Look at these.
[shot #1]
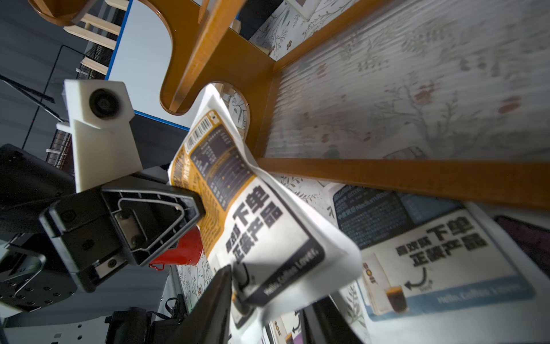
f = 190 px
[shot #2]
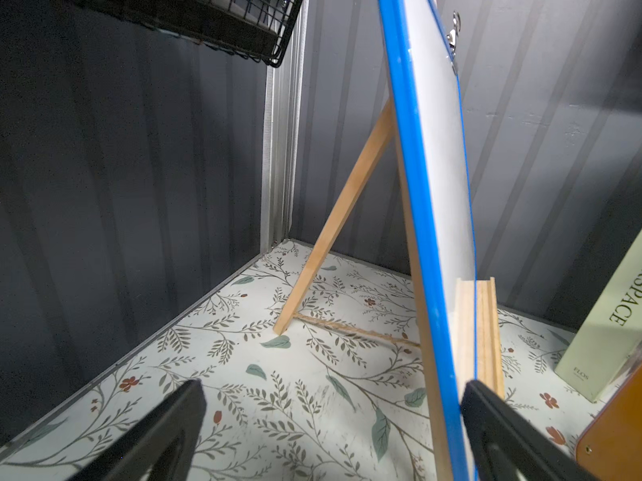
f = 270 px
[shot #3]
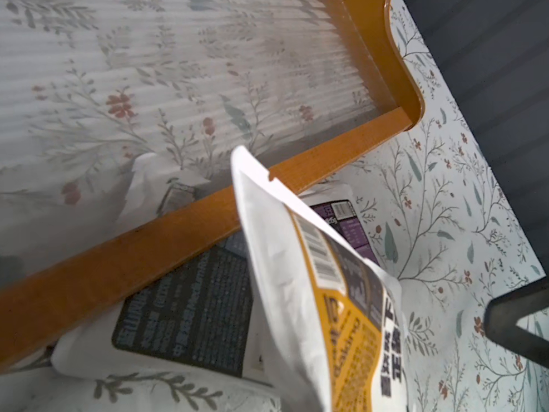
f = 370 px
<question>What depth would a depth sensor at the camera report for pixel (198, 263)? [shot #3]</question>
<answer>0.178m</answer>
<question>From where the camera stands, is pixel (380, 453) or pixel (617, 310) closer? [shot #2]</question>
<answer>Pixel (380, 453)</answer>
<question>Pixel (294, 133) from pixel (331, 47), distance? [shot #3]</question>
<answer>0.115m</answer>
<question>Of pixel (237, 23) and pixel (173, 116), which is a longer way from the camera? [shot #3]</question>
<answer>Pixel (237, 23)</answer>
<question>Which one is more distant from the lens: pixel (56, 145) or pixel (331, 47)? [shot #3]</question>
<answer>Pixel (331, 47)</answer>
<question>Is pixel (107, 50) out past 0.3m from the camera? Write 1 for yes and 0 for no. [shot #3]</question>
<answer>0</answer>
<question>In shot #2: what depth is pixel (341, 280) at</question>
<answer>0.424m</answer>
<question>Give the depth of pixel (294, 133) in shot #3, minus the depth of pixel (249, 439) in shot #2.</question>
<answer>0.050m</answer>
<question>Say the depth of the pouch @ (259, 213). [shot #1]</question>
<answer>0.076m</answer>
